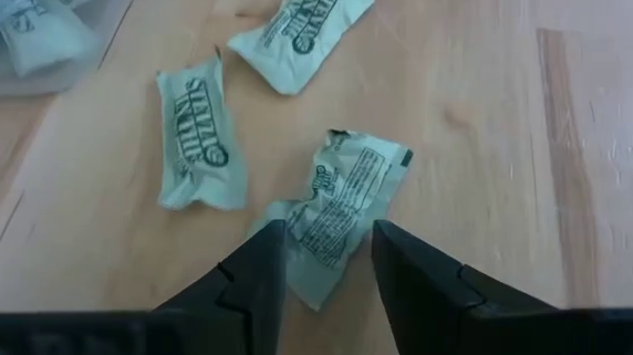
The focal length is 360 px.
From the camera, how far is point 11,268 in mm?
103

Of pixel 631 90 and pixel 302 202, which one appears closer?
pixel 302 202

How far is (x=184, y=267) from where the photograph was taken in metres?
0.106

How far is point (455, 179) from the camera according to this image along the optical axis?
0.120 m

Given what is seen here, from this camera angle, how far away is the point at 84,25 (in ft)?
0.428

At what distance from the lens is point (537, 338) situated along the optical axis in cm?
4.3

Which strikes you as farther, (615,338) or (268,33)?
(268,33)

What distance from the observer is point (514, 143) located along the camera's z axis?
0.415 feet

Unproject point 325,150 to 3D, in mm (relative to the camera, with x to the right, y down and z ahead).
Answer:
(3, -8, 112)

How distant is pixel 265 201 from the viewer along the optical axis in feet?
0.376

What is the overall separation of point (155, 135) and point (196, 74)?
2.5 cm

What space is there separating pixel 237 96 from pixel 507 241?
102 millimetres

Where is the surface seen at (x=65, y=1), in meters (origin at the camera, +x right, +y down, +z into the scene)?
(-0.092, -0.065, 0.128)

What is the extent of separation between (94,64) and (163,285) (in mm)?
89

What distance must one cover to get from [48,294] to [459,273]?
0.112 meters

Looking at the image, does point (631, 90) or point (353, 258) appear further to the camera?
point (631, 90)

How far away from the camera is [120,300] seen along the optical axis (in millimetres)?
101

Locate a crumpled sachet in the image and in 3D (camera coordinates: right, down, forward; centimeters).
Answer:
(338, 197), at (0.6, 0.6, 10.5)
